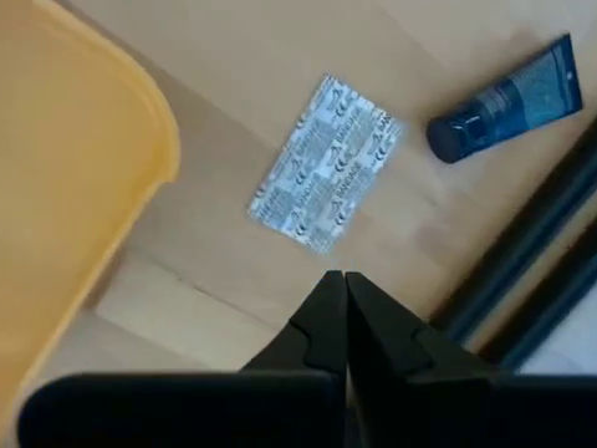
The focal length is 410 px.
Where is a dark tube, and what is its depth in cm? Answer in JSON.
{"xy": [508, 101], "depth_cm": 21.9}
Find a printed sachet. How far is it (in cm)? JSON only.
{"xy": [323, 181], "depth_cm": 23.6}
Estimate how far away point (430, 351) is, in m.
0.065
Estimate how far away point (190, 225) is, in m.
0.230
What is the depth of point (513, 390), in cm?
3.5
